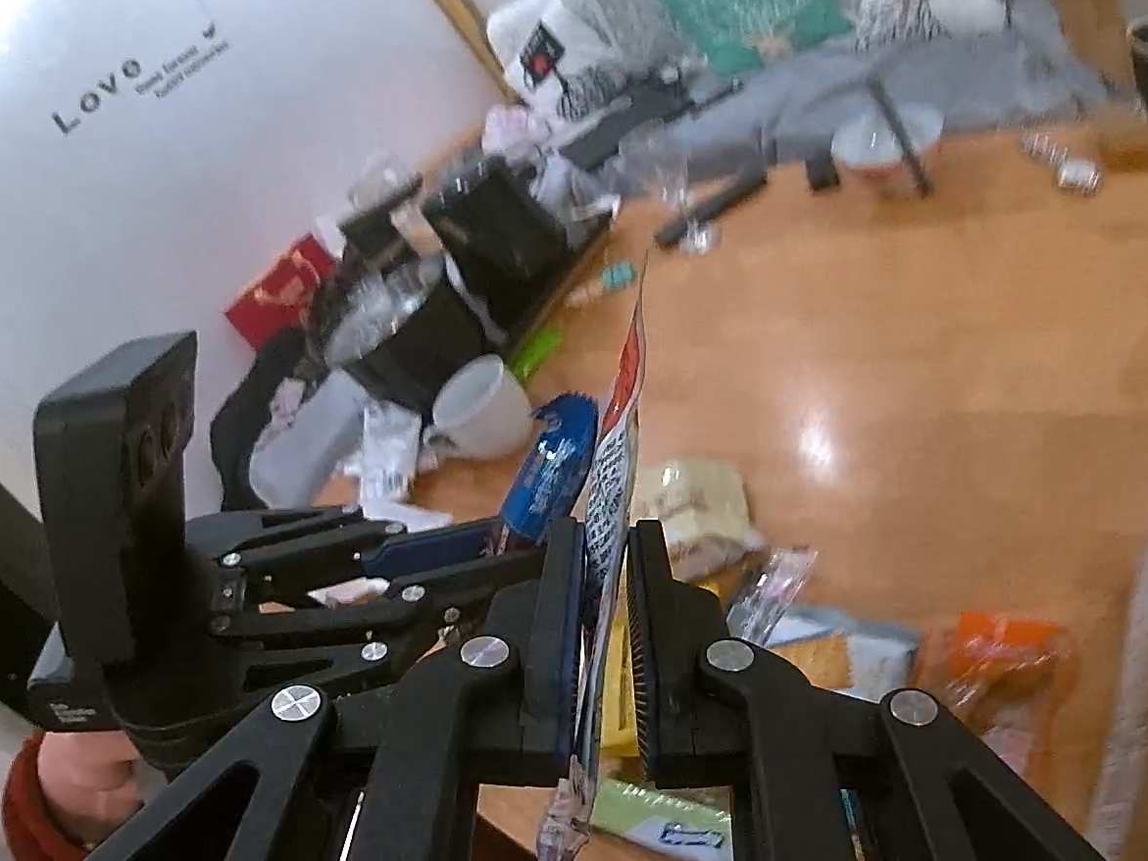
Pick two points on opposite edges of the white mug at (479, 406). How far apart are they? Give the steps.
Actual size ≈ 9.3 cm
Edges: (479, 358), (479, 458)
Size in the image = 458 − 358 = 100 px
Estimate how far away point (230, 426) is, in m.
1.387
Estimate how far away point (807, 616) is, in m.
0.254
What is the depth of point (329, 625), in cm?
14.5
